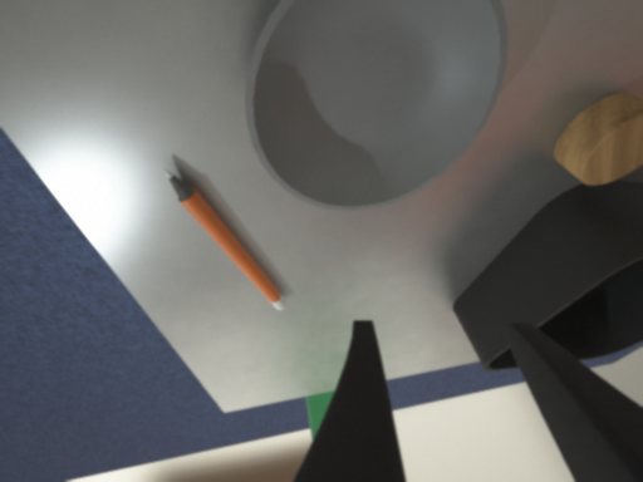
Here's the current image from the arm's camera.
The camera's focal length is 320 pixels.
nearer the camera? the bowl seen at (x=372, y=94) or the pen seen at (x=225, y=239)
The bowl.

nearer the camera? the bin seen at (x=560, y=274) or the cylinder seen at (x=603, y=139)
The cylinder.

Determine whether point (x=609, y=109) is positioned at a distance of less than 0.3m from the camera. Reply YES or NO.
YES.

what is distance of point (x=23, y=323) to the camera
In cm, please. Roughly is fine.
148cm.

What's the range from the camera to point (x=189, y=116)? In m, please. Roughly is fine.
0.14m.

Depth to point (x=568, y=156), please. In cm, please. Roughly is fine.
19cm.

